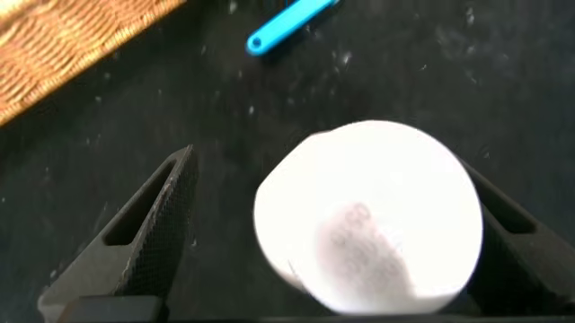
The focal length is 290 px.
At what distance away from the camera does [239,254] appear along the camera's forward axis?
7.74 inches

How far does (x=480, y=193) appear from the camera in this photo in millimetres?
87

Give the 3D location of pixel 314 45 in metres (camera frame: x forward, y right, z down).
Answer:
(0.210, 0.024, -0.083)

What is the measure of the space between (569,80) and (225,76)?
25.5 cm

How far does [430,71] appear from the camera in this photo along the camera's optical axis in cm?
21.2

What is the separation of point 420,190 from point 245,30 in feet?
0.604

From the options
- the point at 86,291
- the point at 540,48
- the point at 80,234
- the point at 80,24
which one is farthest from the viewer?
the point at 540,48

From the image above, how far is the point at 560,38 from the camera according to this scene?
21.7 cm

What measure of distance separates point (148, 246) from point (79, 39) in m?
0.169

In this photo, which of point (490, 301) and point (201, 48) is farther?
point (201, 48)

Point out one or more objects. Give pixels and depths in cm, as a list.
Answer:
- bottle (368,215): 6.4 cm

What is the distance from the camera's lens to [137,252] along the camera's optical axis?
0.071 metres

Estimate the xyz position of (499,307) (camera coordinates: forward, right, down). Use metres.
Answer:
(0.074, 0.056, 0.038)

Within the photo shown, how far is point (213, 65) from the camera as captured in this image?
0.206 metres

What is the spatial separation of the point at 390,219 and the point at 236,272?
0.511 ft

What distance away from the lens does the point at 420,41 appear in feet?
0.698

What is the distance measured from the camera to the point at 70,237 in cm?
19.3

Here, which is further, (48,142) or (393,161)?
(48,142)
